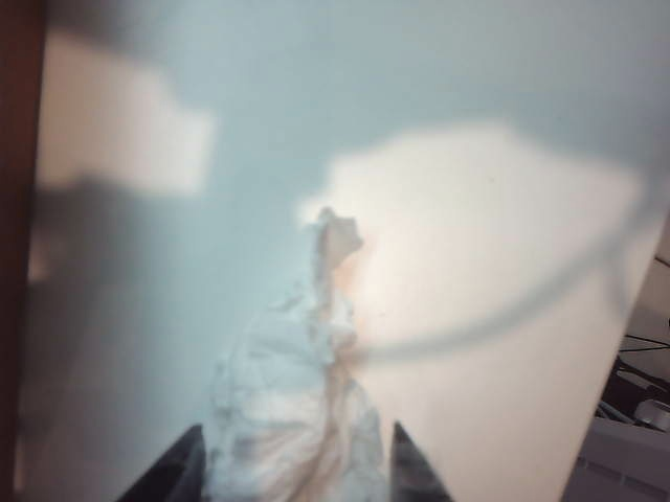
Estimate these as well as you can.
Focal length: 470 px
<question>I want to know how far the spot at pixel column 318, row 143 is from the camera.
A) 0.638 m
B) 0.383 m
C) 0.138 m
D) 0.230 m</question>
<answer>C)</answer>
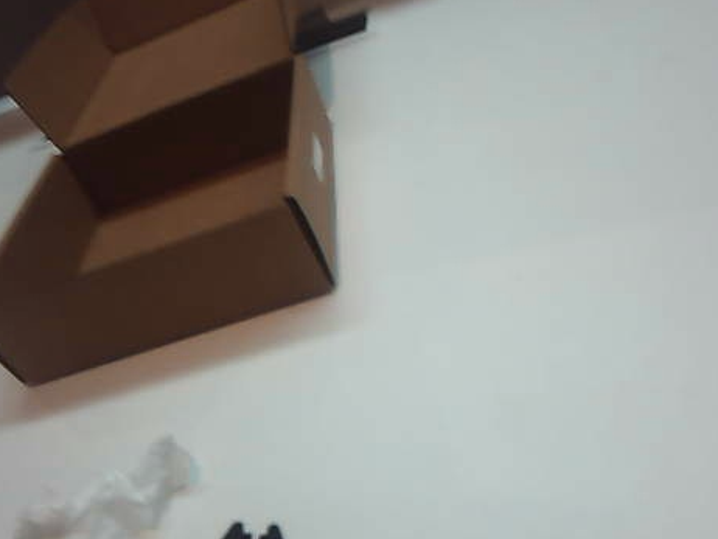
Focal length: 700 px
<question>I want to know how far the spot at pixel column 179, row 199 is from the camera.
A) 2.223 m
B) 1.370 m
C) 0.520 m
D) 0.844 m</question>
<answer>C)</answer>
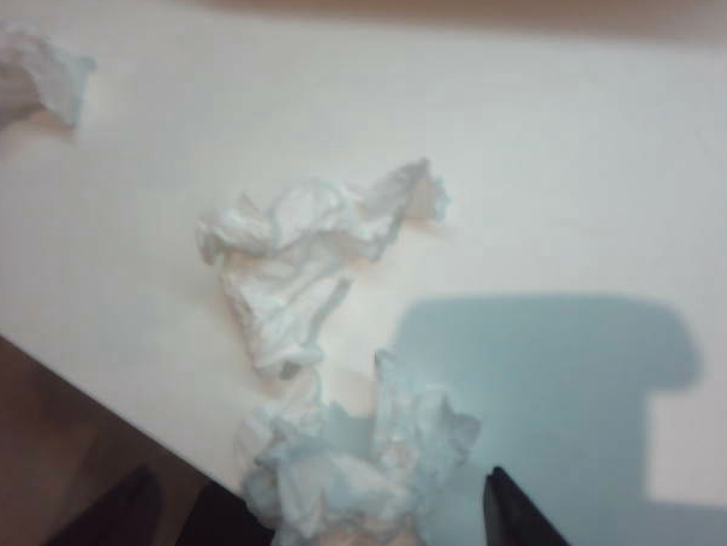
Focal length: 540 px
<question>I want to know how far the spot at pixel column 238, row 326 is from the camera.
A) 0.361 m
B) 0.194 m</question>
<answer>B)</answer>
